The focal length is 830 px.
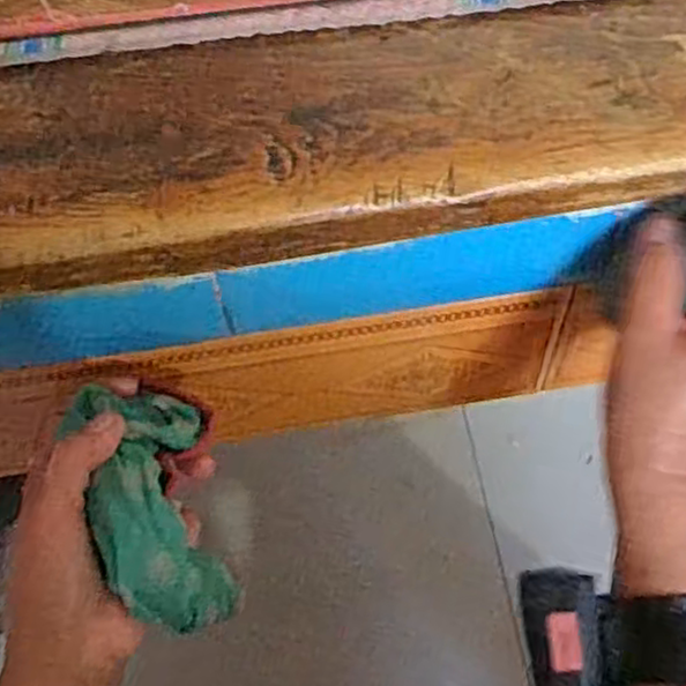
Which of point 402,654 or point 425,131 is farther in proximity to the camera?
point 402,654

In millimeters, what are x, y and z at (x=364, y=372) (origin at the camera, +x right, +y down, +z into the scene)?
(13, 18, 500)

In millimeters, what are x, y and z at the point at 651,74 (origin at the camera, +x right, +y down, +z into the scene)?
(139, -121, 370)

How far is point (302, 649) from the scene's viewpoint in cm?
91.2

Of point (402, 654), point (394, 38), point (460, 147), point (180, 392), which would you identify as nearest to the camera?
point (460, 147)

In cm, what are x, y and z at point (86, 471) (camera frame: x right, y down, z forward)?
(-11.3, 5.7, 37.1)

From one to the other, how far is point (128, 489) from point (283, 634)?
1.976ft

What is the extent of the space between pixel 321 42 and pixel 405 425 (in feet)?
2.17

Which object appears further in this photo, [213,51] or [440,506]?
[440,506]

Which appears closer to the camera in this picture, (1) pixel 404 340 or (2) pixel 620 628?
(2) pixel 620 628

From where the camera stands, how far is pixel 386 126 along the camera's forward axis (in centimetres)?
36.4

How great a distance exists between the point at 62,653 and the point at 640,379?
0.937 feet

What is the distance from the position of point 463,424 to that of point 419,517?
0.13 meters

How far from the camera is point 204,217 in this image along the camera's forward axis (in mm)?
350

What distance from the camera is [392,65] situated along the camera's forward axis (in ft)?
1.26

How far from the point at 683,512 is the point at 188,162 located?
269mm

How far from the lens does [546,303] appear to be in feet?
1.50

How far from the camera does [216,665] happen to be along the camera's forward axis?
886 millimetres

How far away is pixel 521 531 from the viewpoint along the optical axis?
997 mm

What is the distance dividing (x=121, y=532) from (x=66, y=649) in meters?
0.06

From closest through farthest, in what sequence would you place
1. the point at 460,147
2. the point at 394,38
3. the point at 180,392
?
the point at 460,147, the point at 394,38, the point at 180,392

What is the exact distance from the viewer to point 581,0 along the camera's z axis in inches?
15.66

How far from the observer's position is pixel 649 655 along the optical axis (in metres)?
0.37
